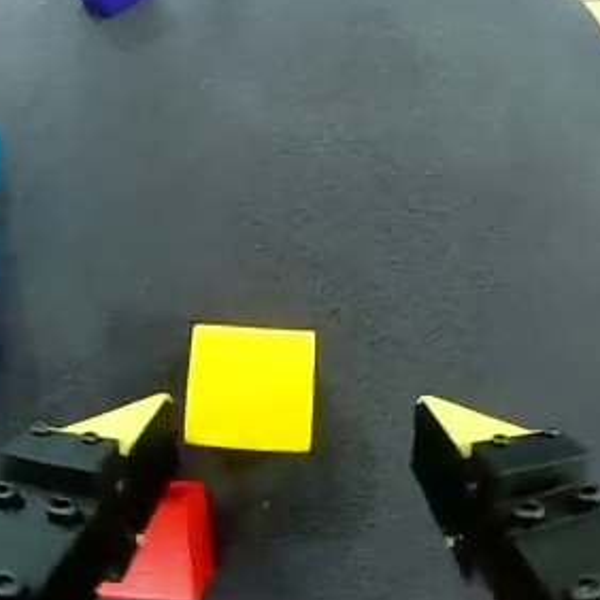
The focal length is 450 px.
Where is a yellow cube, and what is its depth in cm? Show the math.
Pixel: (252, 375)
Edge pixels: (189, 384), (312, 392)
Size in pixels = √((312 − 189)² + (392 − 384)²) = 123 px
Actual size ≈ 3.1 cm
Distance from the camera = focal length × actual size / size in pixels = 450 × 3.1 / 123 = 11.3 cm
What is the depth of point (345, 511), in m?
0.117
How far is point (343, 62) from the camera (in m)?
0.183
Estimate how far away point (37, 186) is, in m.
0.158
